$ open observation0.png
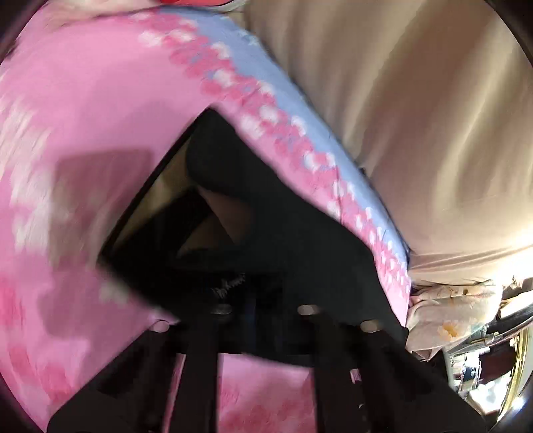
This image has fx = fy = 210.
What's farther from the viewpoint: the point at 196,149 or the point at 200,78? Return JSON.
{"estimate": "point at 200,78"}
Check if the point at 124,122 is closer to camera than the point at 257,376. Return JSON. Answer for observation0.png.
{"estimate": true}
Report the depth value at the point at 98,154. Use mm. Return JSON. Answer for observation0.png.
{"estimate_mm": 112}
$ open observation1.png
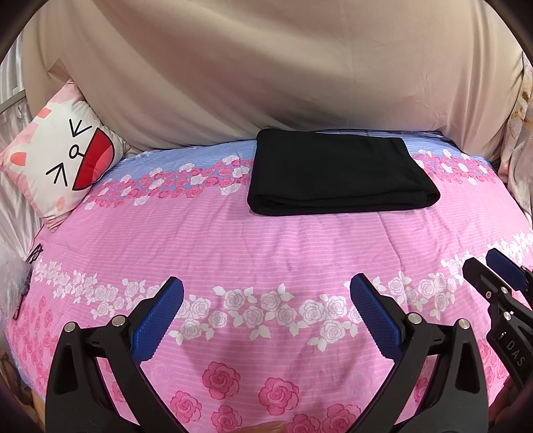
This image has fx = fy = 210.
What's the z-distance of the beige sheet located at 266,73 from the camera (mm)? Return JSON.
{"estimate_mm": 299}
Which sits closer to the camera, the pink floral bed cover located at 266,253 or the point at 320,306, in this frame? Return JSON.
{"estimate": "point at 320,306"}
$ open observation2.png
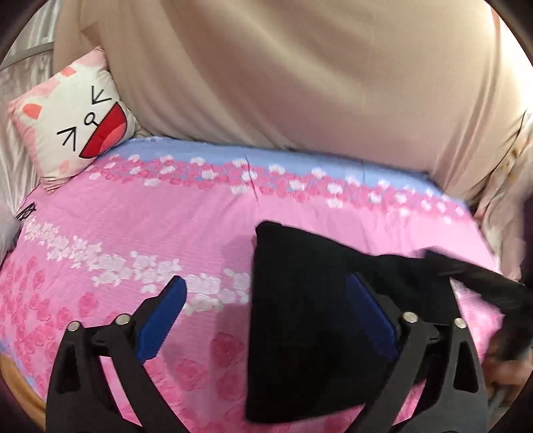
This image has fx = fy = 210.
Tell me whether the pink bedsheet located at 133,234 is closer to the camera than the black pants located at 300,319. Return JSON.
{"estimate": false}
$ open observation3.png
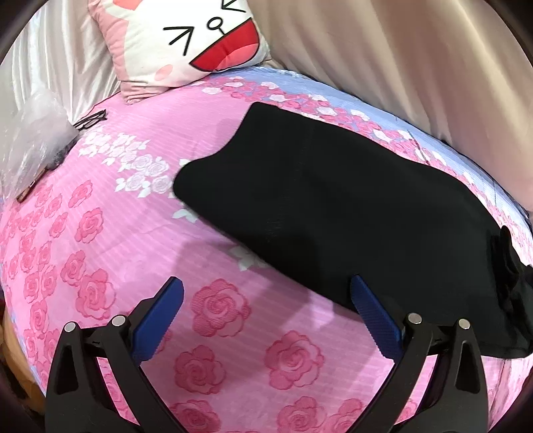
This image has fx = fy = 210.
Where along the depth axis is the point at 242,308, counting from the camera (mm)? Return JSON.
{"estimate_mm": 118}
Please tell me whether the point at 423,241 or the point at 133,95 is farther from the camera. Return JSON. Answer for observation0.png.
{"estimate": "point at 423,241"}
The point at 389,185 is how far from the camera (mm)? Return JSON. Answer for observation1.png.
{"estimate_mm": 254}
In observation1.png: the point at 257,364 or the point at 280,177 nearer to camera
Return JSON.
{"estimate": "point at 257,364"}
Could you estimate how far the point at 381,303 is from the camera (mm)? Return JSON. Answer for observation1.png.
{"estimate_mm": 73}
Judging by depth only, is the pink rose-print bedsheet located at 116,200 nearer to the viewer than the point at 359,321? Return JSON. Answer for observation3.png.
{"estimate": false}
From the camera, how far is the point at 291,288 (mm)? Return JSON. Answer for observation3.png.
{"estimate_mm": 129}
